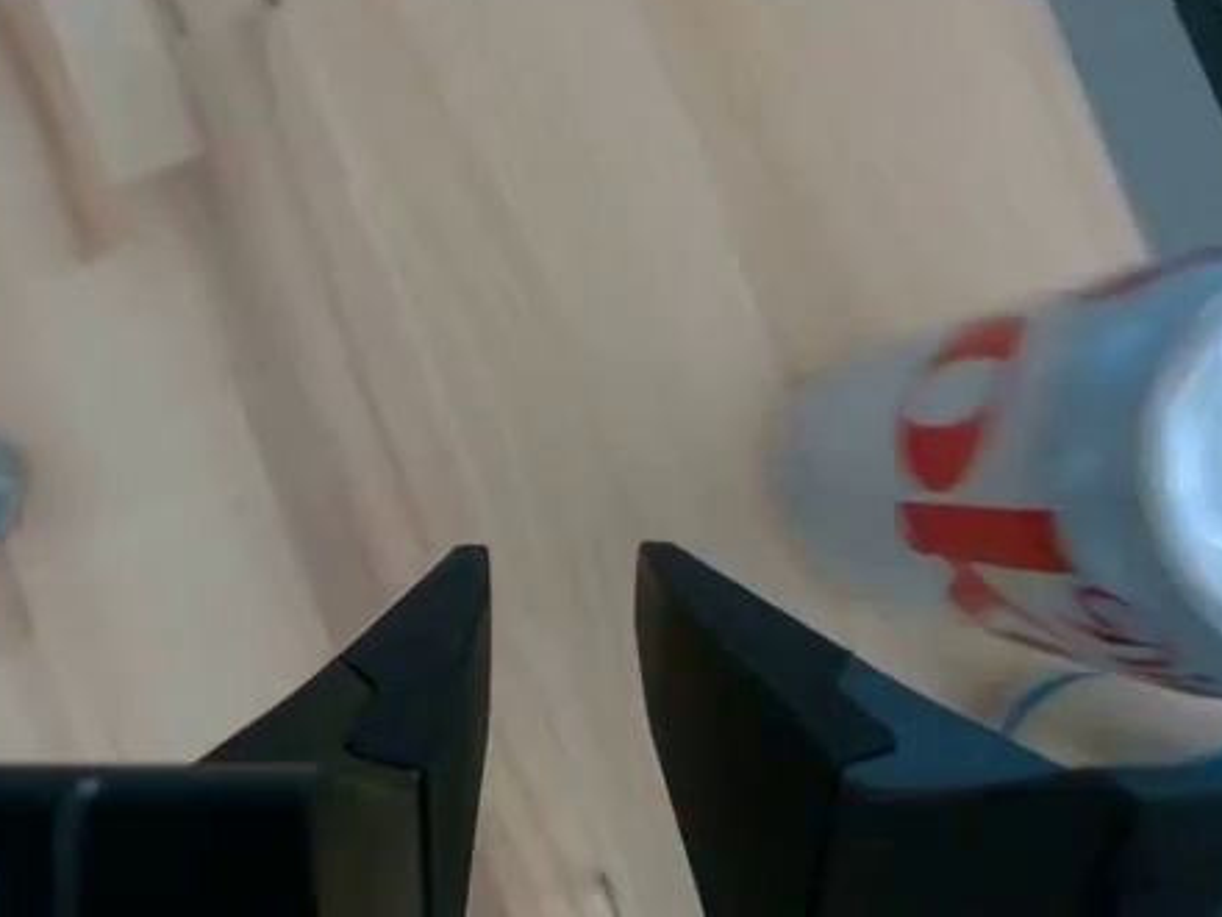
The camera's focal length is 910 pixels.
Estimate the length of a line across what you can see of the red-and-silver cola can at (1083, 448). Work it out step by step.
True size ≈ 5.6 cm
Edges: (1083, 290), (1083, 662)
Size in pixels = 662 − 290 = 372 px
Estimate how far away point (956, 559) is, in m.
0.150
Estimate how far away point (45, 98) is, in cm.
38.0
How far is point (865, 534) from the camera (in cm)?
18.3
